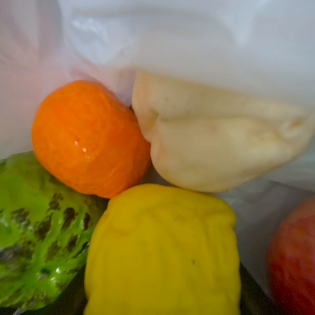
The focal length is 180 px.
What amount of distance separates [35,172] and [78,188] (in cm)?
2.4

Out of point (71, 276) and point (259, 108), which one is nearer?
point (259, 108)

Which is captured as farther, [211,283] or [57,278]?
[57,278]

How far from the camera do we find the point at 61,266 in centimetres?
8.0

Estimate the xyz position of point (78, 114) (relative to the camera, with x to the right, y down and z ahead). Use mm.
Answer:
(-33, -17, 75)

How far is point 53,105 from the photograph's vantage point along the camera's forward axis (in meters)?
0.078

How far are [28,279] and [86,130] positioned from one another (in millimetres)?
65

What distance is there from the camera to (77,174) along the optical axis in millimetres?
78

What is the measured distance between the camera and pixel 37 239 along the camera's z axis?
75 millimetres

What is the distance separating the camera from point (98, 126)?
76mm

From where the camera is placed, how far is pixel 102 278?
0.202 feet

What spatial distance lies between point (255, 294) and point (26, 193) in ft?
0.320

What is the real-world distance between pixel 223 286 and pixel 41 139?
0.090 m

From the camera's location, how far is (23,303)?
0.264 feet

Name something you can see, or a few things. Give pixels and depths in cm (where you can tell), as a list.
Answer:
- yellow fruit (162, 245)
- orange fruit (89, 139): 7.4 cm

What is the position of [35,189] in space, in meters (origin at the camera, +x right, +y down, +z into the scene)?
(-0.054, 0.013, 0.081)

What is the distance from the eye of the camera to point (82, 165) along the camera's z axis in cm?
7.6
